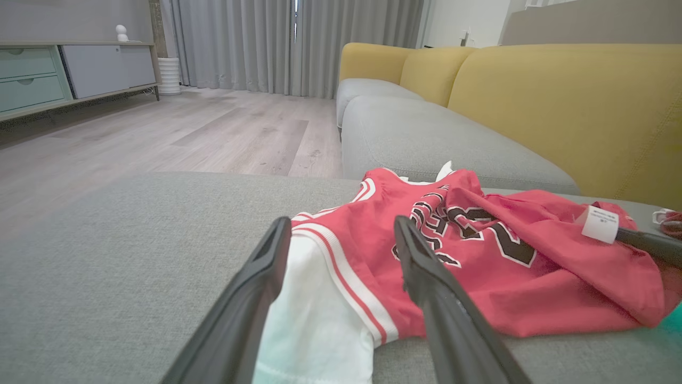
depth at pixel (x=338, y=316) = 16.5 centimetres.
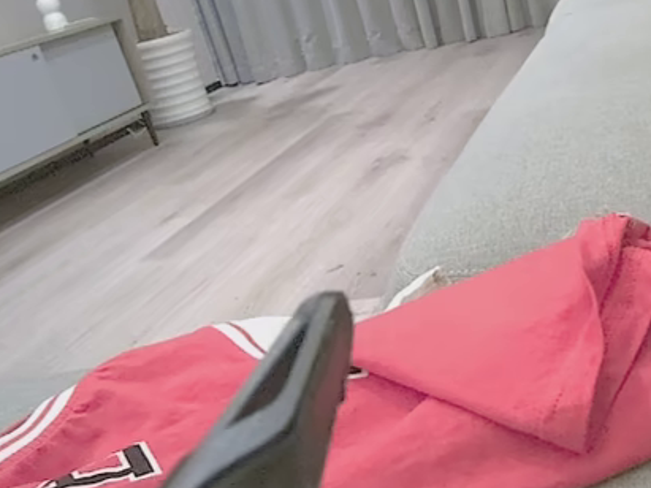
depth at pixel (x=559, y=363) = 27.7 centimetres.
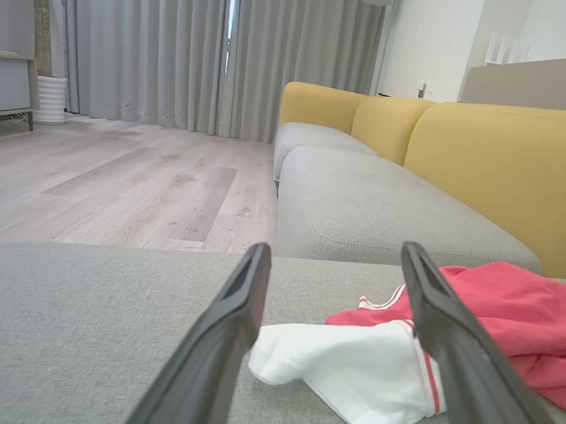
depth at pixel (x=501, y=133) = 94.4 centimetres.
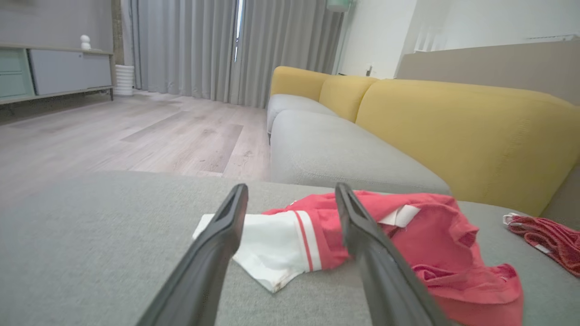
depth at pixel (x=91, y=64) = 193.8 centimetres.
